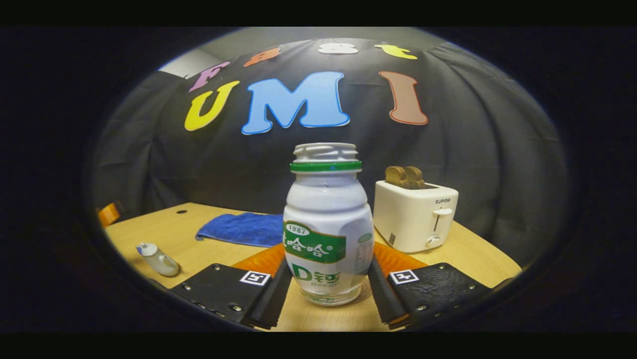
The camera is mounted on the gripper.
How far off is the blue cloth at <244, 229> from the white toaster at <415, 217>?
365 millimetres
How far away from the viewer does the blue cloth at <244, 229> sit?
319 millimetres
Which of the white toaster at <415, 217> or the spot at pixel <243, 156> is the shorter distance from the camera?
The white toaster at <415, 217>
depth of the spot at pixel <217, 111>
403 millimetres
